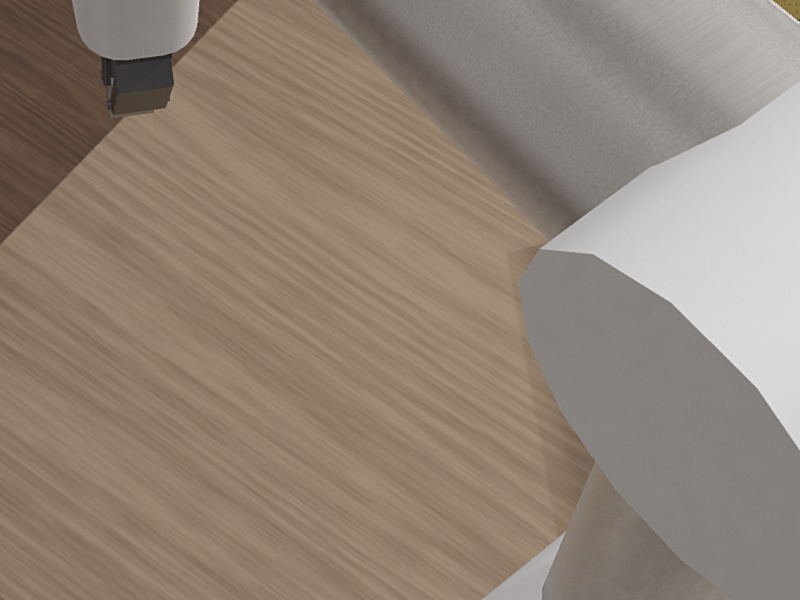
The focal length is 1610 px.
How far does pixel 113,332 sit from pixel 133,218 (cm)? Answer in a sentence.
My estimate is 7.7 cm.
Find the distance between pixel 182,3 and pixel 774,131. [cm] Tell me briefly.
roughly 36.4 cm
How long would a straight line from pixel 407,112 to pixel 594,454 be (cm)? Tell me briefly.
Somewhere around 64.4 cm.
